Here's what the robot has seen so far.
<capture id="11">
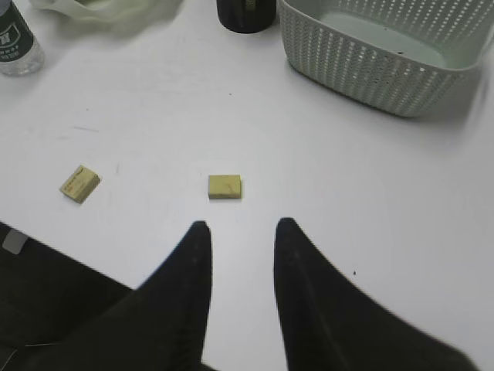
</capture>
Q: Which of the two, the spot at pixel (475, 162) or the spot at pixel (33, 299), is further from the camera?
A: That's the spot at pixel (33, 299).
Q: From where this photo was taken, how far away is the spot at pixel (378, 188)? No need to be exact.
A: Roughly 0.36 m.
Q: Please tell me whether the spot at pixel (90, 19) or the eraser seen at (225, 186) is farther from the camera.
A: That's the spot at pixel (90, 19).
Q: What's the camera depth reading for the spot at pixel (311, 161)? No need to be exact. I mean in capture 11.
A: That's 0.38 m.
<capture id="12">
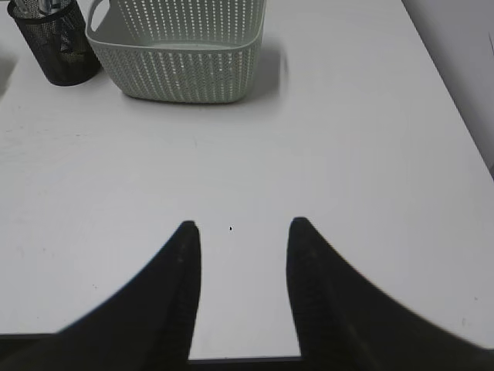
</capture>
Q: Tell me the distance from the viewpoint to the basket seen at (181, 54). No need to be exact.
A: 0.40 m.
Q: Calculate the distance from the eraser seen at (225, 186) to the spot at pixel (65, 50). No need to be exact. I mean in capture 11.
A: roughly 0.27 m
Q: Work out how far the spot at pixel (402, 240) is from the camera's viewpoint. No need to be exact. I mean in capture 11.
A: The spot at pixel (402, 240) sits about 0.34 m away.
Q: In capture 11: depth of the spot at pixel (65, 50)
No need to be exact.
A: That's 0.45 m.
